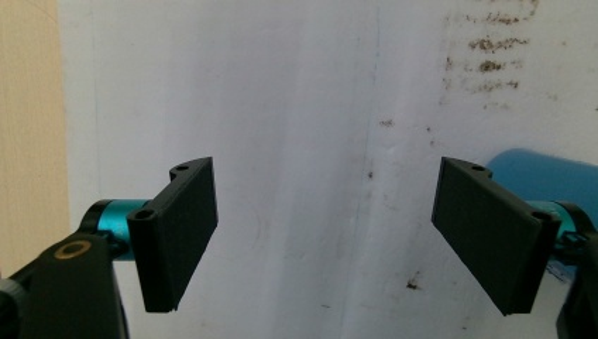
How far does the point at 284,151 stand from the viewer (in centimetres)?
19.0

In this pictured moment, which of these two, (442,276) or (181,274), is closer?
(181,274)

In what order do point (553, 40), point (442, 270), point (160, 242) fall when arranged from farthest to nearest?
point (442, 270) → point (553, 40) → point (160, 242)

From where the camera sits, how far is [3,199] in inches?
9.56

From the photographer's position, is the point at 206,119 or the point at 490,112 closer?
the point at 490,112

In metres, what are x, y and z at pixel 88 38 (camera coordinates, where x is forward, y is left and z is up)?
(0.196, 0.136, 0.084)

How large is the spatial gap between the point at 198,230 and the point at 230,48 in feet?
0.426

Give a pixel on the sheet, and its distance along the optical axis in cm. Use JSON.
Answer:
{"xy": [296, 141], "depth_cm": 18.8}

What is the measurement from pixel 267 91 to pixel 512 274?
0.495 feet

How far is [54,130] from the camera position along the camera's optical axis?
217mm

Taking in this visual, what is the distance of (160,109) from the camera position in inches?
7.77

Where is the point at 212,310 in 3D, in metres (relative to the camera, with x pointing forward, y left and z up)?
(0.219, 0.062, -0.101)

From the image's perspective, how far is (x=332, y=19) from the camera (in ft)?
0.564

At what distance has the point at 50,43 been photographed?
7.98 inches

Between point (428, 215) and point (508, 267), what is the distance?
4.43 inches

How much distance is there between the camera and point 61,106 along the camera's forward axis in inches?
8.27

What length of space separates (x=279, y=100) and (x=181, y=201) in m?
0.117

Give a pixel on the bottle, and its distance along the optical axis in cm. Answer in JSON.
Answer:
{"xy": [542, 175], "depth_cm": 16.8}

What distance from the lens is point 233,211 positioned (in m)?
0.202
